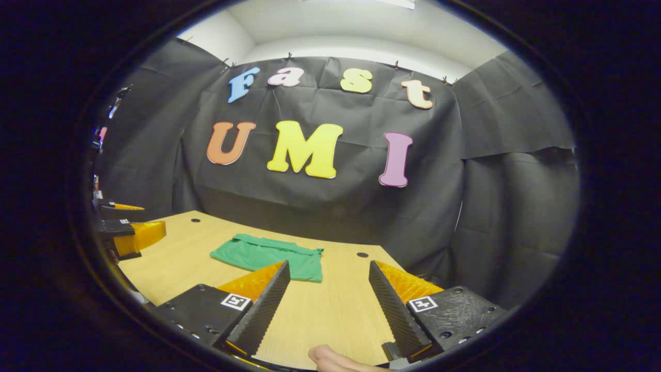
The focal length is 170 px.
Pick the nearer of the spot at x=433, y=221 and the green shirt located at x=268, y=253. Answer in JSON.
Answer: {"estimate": "green shirt located at x=268, y=253"}
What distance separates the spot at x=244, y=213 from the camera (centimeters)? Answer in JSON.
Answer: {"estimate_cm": 77.7}
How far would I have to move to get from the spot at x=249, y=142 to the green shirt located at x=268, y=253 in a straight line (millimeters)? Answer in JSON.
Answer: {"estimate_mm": 654}
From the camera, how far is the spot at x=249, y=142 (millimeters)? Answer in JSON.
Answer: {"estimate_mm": 792}
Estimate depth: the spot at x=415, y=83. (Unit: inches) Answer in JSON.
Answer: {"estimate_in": 32.6}
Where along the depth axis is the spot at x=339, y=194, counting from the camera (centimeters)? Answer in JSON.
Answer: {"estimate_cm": 78.6}
